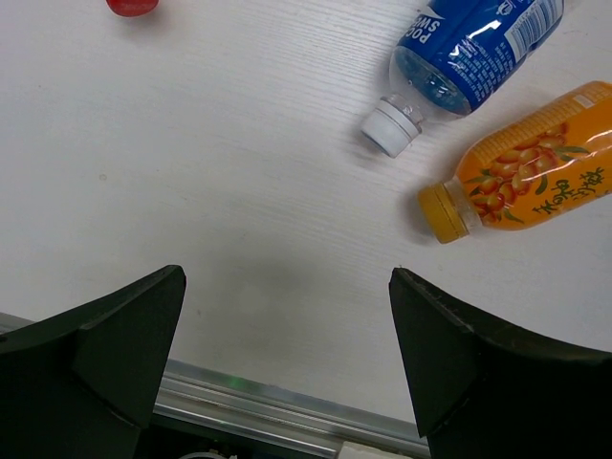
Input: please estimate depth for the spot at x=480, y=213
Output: 22.3 cm
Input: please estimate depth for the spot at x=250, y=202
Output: 26.8 cm
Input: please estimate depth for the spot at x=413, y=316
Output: 11.8 cm
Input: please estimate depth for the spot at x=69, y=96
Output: 25.5 cm
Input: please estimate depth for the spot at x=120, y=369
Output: 10.0 cm
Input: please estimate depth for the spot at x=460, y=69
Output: 19.1 cm
